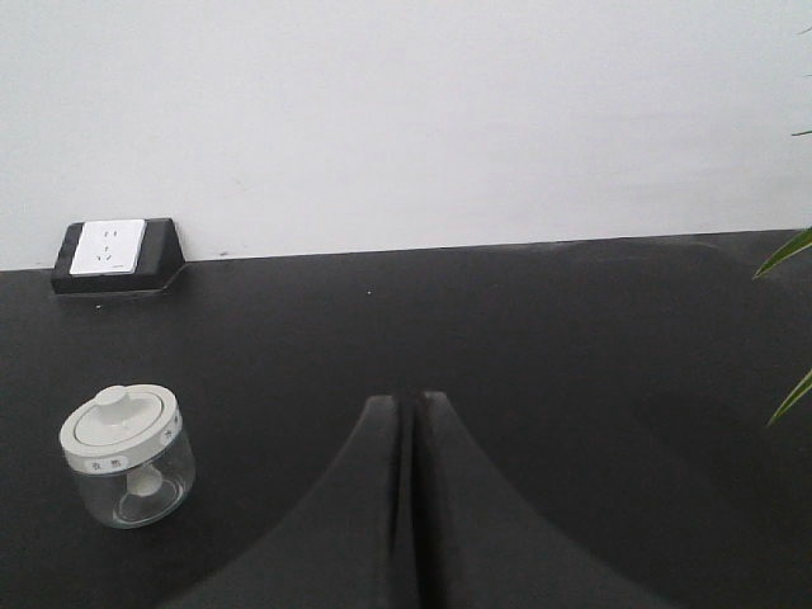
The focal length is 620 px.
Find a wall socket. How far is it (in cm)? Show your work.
Position in the image: (108, 246)
Endpoints: (76, 247), (140, 247)
Span in pixels = 140 - 76 = 64 px
Real span ≈ 8.9 cm
Depth = focal length * real span / span in pixels = 620 * 8.9 / 64 = 86.2 cm
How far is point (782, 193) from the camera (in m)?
0.865
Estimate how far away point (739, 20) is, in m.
0.753
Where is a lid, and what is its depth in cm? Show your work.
Position in the image: (124, 425)
Endpoints: (106, 388), (134, 464)
Span in pixels = sqrt((134 - 106)^2 + (464 - 388)^2) = 81 px
Real span ≈ 6.1 cm
Depth = focal length * real span / span in pixels = 620 * 6.1 / 81 = 46.7 cm
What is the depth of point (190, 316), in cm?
76.6
